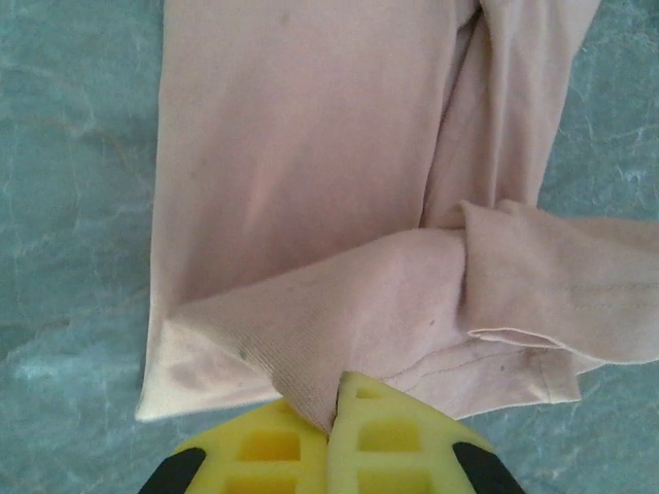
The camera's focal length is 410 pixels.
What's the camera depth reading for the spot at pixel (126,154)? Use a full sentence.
From the lens, the spot at pixel (126,154) is about 6.3 in away.
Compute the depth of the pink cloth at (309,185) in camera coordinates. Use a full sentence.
The estimated depth of the pink cloth at (309,185) from the camera is 7.5 in.
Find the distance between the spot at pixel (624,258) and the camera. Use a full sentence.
The distance between the lens and the spot at pixel (624,258) is 5.7 in.
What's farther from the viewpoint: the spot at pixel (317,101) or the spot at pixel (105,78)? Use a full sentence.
Depth comparison of the spot at pixel (317,101) and the spot at pixel (105,78): the farther is the spot at pixel (317,101).
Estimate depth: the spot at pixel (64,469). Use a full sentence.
Looking through the camera, the spot at pixel (64,469) is about 7.1 in away.
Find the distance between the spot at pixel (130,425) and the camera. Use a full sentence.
The scene depth at the spot at pixel (130,425) is 7.4 in.
